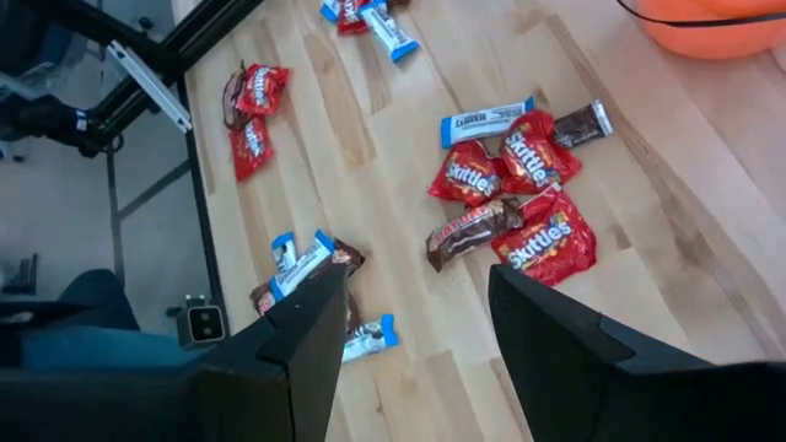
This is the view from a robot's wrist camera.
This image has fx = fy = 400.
<question>From the wrist camera's view, on which side of the gripper, left or right, could another object sit without sharing the red packet @ (542, 165)'s side?</question>
<answer>left</answer>
<question>Moving sideways, through which edge could the red packet @ (542, 165) leave the frame only after the longer trip: right or left?</question>
<answer>left</answer>
